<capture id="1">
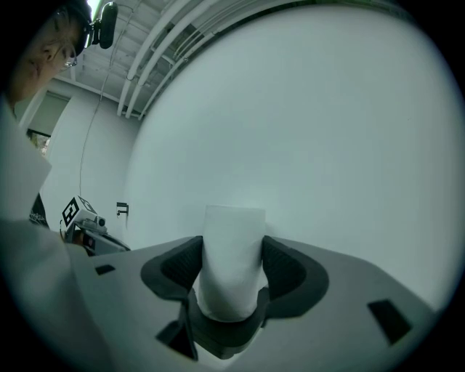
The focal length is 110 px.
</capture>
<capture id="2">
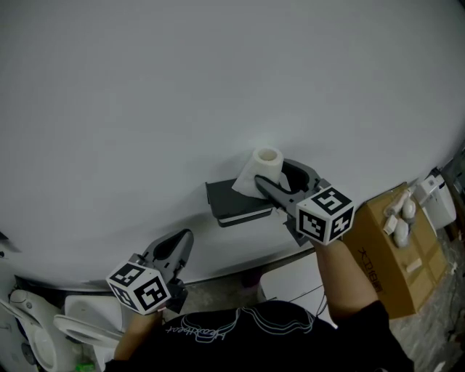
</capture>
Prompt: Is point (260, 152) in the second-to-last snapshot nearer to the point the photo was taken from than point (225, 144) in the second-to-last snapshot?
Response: Yes.

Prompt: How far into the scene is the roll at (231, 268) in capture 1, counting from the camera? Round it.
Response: About 7 cm.

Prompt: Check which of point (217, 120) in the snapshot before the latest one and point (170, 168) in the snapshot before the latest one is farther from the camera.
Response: Point (170, 168) in the snapshot before the latest one.

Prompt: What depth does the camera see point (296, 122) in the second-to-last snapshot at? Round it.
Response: About 13 cm.

